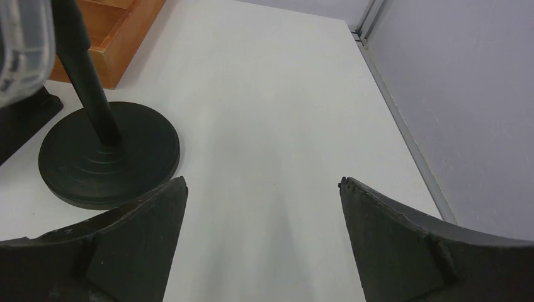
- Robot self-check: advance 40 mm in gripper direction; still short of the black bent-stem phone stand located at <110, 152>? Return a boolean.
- True
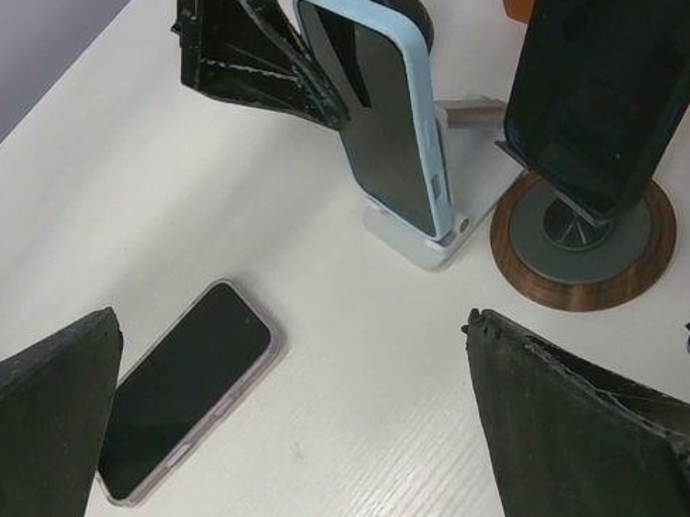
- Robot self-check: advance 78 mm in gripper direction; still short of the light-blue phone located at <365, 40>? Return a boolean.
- True
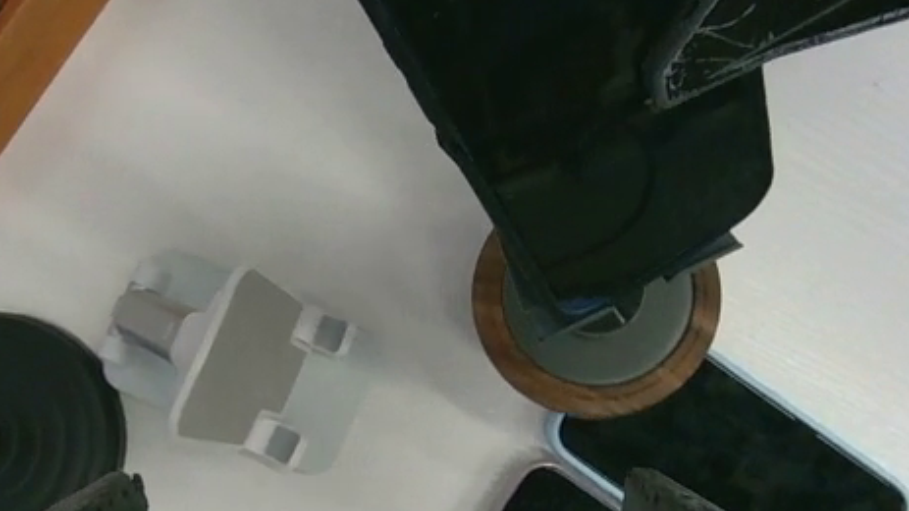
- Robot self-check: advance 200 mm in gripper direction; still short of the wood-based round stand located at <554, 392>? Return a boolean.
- False
